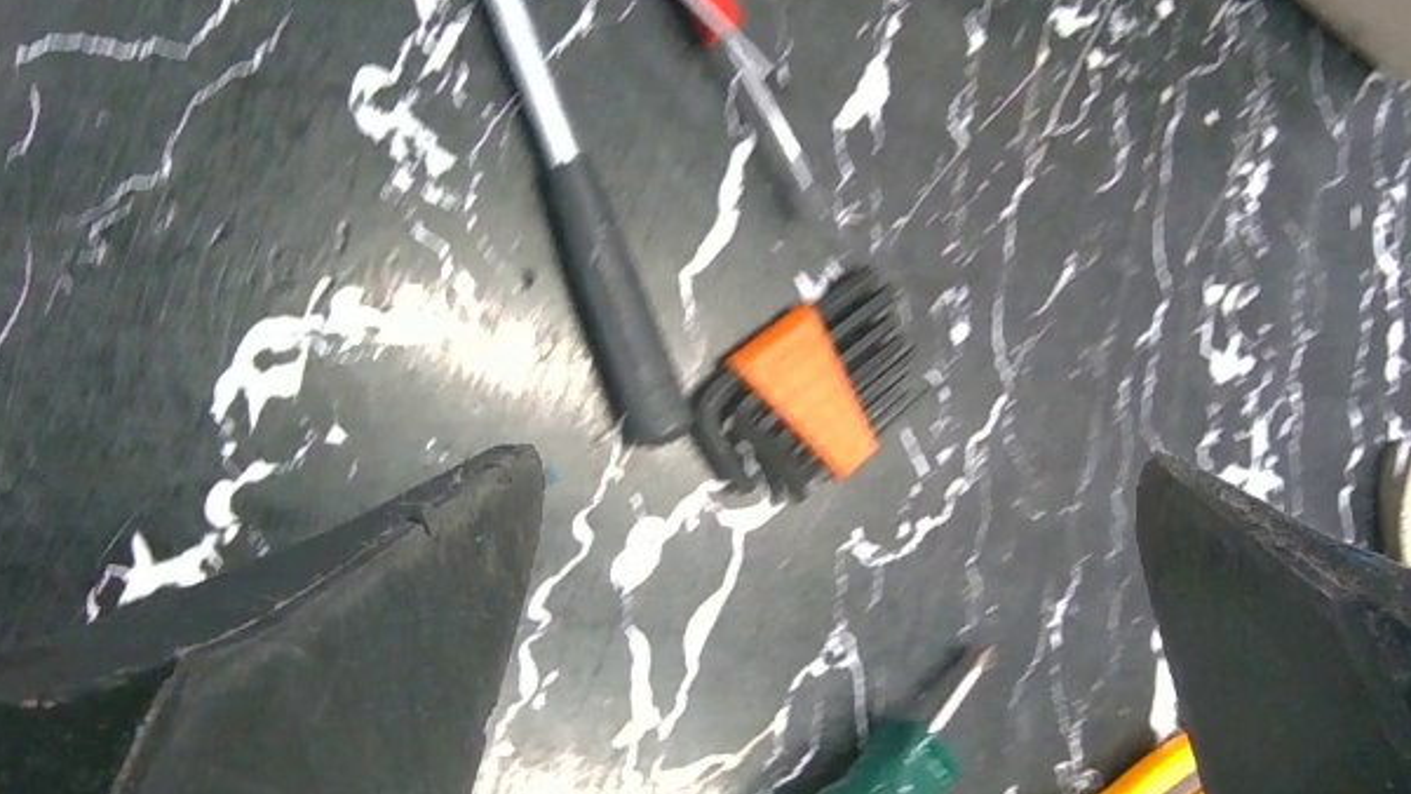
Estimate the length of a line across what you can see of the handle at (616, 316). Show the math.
True span ≈ 8.0 cm
Edges: (560, 166), (664, 443)
Span in the image = √((664 - 560)² + (443 - 166)²) = 296 px
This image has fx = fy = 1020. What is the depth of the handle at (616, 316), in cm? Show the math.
Distance = focal length · true span / span in the image = 1020 · 8.0 / 296 = 27.6 cm
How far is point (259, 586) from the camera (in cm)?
9.1
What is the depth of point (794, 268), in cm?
31.7
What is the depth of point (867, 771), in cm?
29.8
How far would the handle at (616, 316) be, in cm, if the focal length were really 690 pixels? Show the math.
Distance = focal length · true span / span in the image = 690 · 8.0 / 296 = 18.6 cm
